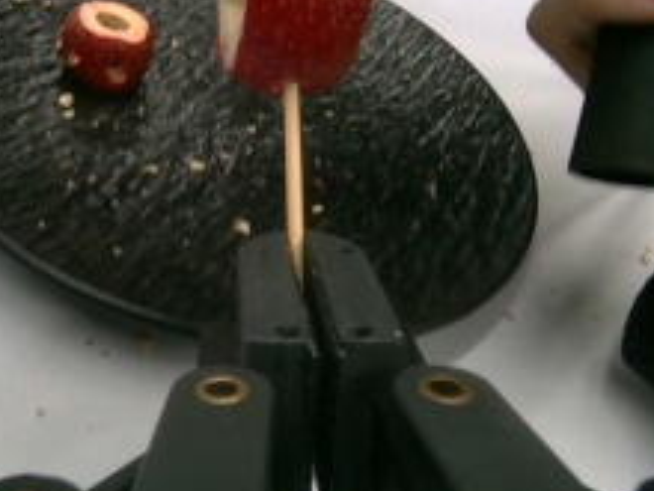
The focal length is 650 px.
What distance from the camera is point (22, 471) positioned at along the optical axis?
13.0 cm

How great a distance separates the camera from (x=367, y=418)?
0.259ft

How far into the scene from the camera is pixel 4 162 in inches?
6.40

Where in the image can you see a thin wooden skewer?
(289,162)

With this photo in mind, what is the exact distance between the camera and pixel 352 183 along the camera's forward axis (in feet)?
0.712

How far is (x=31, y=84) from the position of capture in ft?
0.632

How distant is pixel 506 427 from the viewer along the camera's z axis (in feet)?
0.220

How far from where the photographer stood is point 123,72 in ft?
0.660

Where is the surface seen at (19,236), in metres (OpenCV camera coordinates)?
(-0.071, -0.002, 0.141)

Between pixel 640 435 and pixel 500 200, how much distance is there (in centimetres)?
8.0

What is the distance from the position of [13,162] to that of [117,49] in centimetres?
5.3

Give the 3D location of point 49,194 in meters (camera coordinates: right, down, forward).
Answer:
(-0.074, -0.013, 0.162)

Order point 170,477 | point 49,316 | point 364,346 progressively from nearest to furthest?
1. point 170,477
2. point 364,346
3. point 49,316

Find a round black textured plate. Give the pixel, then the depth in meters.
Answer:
(432, 174), 0.229 meters

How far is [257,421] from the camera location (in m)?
0.066

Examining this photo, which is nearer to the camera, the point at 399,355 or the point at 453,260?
the point at 399,355

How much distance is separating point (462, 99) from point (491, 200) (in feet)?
0.182

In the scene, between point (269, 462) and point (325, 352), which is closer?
point (269, 462)

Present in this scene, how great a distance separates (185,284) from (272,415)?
0.093m
